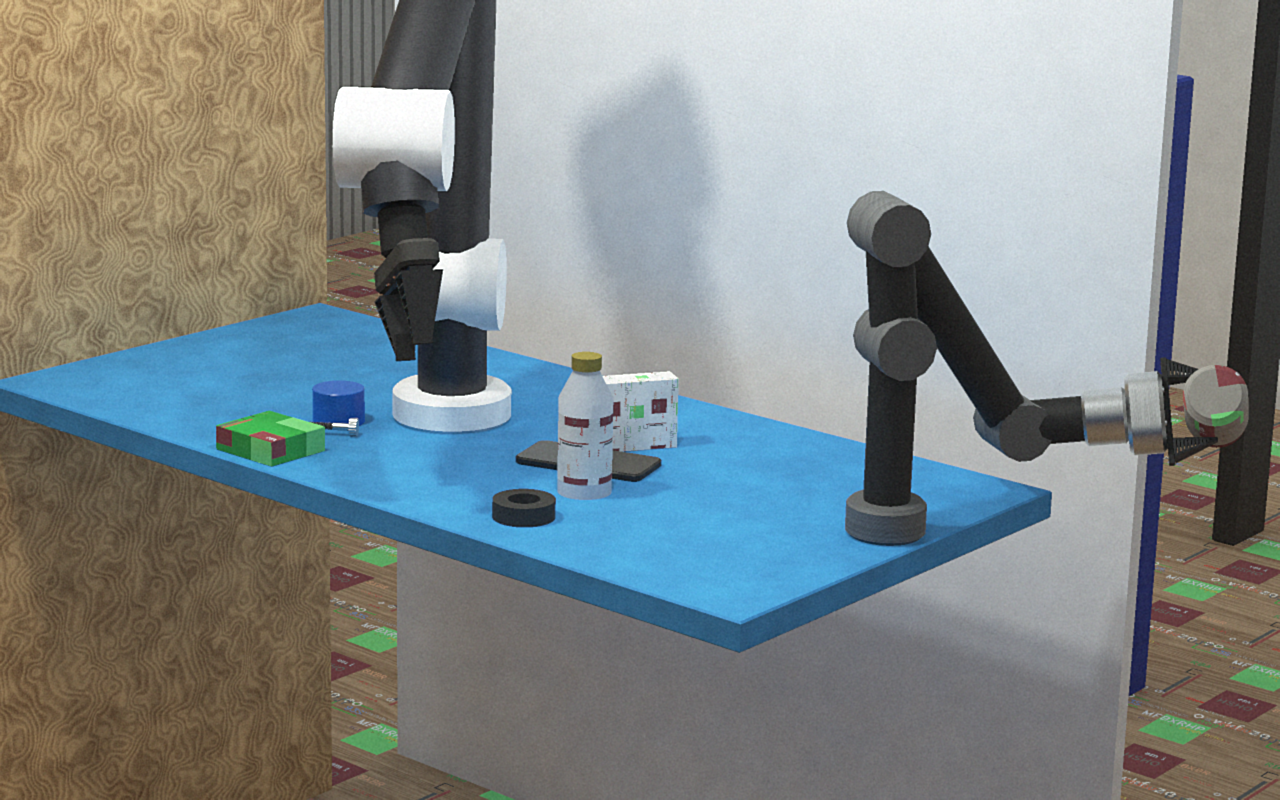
which of the spot at (x=862, y=365) and the spot at (x=430, y=98) does the camera see from farther away

The spot at (x=862, y=365).

Tell me the distance between the camera and the spot at (x=574, y=482). (Unit: meters)

2.70 m.

what's the real distance the jar at pixel (x=1216, y=404) to the spot at (x=79, y=458)
(Unit: meters)

1.32 m.

Where along the depth axis is the bottle at pixel (x=585, y=431), counting from the camera? (Unit: meters)

2.68 m.

Quick one: how much further out is the spot at (x=278, y=746) than the spot at (x=794, y=57)? (Unit: meters)

0.47 m.

